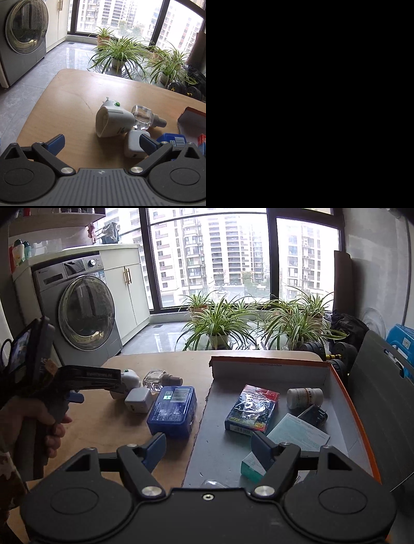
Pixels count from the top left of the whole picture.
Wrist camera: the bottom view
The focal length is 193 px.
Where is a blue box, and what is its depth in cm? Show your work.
Pixel: (172, 411)
Edges: (152, 406), (194, 414)
Span in the image = √((194 − 152)² + (414 − 406)²) = 43 px
Physical span ≈ 6.6 cm
Depth = focal length × physical span / span in the image = 193 × 6.6 / 43 = 29.6 cm
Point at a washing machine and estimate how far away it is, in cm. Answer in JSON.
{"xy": [85, 311], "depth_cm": 97.0}
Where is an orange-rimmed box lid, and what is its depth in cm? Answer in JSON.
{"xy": [344, 394], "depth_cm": 24.9}
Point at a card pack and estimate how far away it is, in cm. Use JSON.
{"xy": [252, 409], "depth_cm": 27.6}
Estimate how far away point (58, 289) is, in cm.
71.2
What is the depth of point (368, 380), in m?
0.60
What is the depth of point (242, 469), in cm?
21.0
